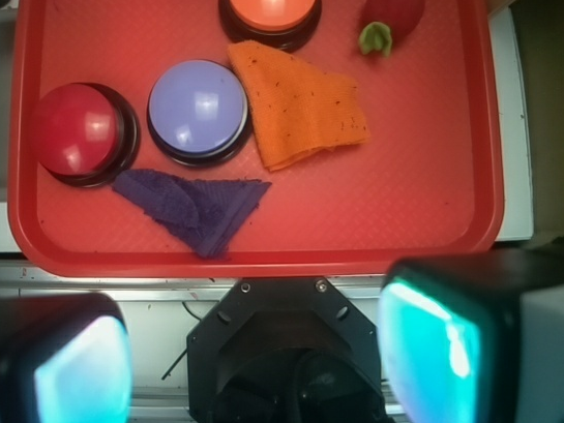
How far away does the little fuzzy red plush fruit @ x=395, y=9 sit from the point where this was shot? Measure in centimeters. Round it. Roughly 26 cm.
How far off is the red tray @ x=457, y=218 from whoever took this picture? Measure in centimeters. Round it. Roughly 30 cm.
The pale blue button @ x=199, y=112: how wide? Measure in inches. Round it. Roughly 3 in.
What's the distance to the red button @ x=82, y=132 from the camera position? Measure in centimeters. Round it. Roughly 26 cm.
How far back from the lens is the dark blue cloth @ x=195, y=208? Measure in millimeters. Roughly 278 mm.
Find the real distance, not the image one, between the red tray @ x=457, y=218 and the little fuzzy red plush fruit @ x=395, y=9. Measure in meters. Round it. Roughly 0.18 m.
